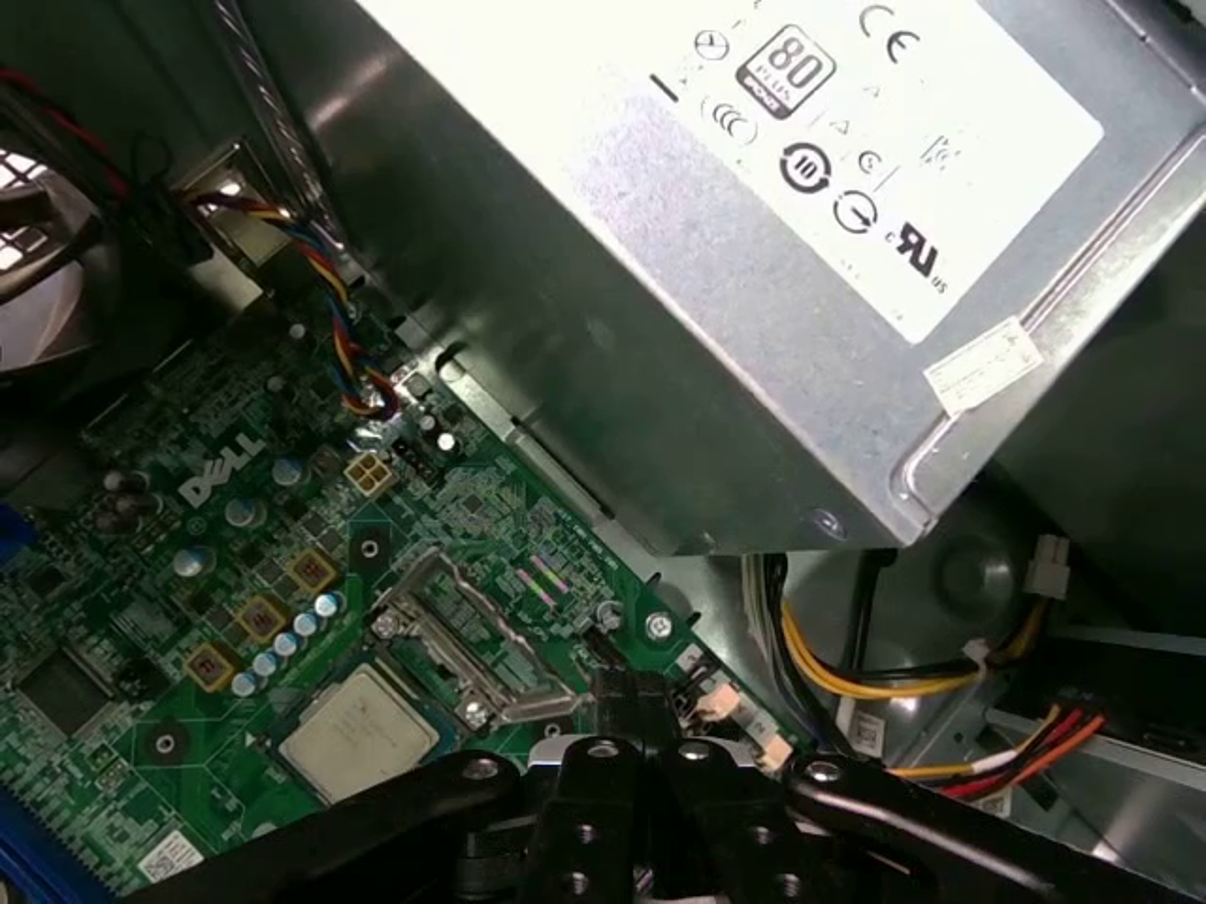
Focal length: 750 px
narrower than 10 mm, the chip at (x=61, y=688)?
no
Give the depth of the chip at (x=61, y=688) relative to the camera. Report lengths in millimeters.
200 mm
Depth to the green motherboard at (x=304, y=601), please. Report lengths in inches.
8 in
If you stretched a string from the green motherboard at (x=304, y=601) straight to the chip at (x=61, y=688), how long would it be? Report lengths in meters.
0.07 m
